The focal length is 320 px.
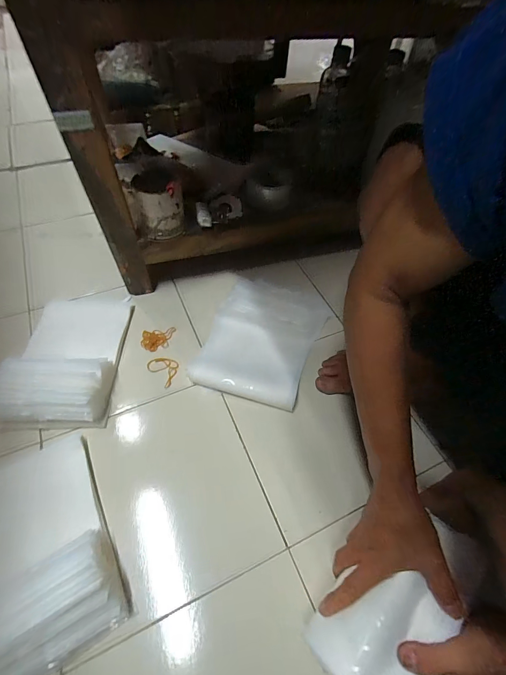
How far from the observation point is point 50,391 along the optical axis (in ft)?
1.658

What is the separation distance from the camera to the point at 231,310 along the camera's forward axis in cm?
64.5

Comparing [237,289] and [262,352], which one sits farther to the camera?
[237,289]

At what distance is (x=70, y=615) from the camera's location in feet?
1.160

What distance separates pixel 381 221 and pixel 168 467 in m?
0.478

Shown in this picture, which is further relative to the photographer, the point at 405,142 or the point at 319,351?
the point at 319,351

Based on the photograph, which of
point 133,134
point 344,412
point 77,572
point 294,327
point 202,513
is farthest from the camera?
point 133,134

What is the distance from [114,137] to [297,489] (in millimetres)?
860

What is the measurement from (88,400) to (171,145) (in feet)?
2.091

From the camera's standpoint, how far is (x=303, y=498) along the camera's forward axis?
0.490 m

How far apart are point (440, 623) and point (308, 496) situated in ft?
0.712

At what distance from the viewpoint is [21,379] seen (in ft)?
1.721

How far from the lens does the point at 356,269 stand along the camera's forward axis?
356mm

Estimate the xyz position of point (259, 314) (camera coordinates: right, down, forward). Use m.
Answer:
(0.013, -0.045, 0.636)

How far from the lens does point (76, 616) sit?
0.357 meters

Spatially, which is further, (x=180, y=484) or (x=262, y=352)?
(x=262, y=352)

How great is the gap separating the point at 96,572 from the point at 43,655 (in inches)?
3.60

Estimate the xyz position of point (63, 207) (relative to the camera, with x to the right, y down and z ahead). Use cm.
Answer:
(-66.4, -45.2, 114.0)

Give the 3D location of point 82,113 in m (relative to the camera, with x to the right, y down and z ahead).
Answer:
(-0.227, -0.299, 0.437)

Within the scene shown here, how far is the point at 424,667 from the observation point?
0.283 meters

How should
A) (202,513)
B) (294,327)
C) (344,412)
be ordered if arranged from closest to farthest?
(202,513) → (344,412) → (294,327)

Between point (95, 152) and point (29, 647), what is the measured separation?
62.1 centimetres

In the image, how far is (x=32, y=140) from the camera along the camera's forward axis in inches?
46.50
